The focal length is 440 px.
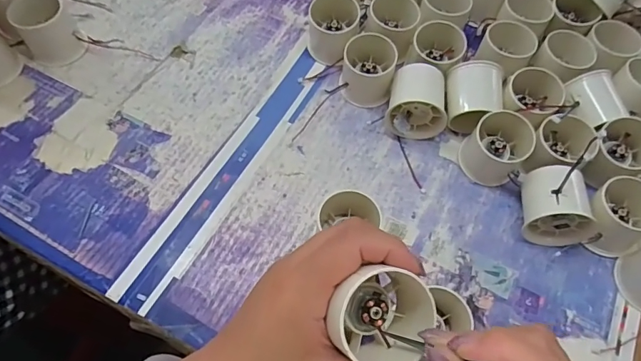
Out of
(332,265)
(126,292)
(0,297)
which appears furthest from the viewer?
(0,297)

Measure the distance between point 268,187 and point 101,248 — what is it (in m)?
0.150

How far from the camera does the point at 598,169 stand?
0.389 m

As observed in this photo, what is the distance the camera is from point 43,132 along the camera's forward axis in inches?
17.33

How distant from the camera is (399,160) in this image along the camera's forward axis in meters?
0.427

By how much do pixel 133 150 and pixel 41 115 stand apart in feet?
0.349

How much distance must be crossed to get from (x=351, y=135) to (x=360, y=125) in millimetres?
16

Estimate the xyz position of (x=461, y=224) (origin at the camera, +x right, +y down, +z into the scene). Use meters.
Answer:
(0.128, 0.040, 0.395)

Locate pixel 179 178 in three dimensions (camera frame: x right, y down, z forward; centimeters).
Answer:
(-13.0, -0.2, 41.5)

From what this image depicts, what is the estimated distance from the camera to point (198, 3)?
529 millimetres

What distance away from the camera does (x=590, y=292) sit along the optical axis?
1.200 feet

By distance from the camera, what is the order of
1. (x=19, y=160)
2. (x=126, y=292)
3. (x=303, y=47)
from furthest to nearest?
(x=303, y=47) → (x=19, y=160) → (x=126, y=292)

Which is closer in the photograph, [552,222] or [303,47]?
[552,222]

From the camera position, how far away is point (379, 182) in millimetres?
416

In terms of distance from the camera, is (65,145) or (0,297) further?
(0,297)

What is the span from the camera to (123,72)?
478mm

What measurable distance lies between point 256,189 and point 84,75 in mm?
232

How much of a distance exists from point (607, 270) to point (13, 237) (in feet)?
1.654

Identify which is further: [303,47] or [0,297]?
[0,297]

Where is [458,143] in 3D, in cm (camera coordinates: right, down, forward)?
(13.7, -3.6, 43.3)

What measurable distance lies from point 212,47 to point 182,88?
0.201ft

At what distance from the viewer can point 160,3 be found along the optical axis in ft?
1.737

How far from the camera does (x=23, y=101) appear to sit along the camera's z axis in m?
0.457
